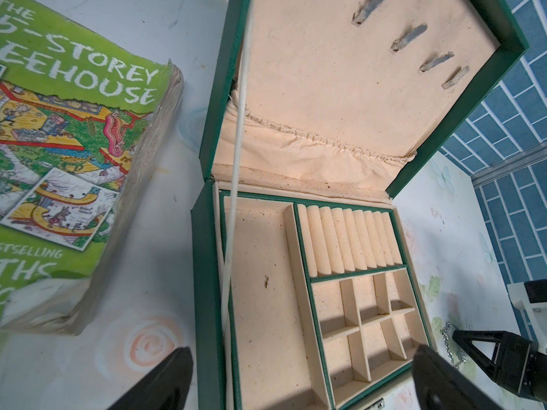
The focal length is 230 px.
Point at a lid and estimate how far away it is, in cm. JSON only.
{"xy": [367, 80], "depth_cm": 17.7}
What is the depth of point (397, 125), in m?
0.23
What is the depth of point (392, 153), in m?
0.25
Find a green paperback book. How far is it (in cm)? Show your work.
Position in the image: (81, 103)
Edge pixels: (81, 26), (81, 330)
Size in pixels = 330 - 26 = 304 px
Actual size ≈ 20.4 cm
Distance = focal length · actual size / size in pixels = 230 · 20.4 / 304 = 15.4 cm
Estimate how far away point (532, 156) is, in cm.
65.2
